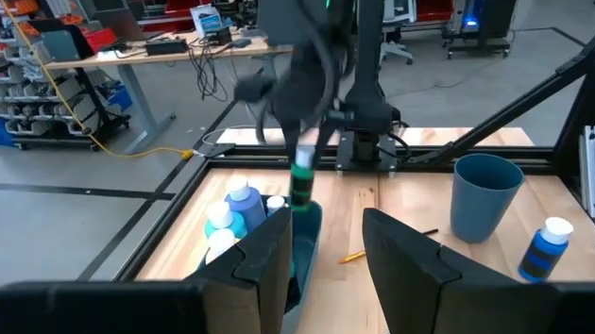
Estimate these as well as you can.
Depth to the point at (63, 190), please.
~2.30 m
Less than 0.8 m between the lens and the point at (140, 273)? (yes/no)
yes
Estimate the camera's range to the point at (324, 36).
~0.27 m
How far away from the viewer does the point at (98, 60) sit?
~2.07 m
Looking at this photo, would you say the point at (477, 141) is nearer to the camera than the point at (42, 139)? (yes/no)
yes
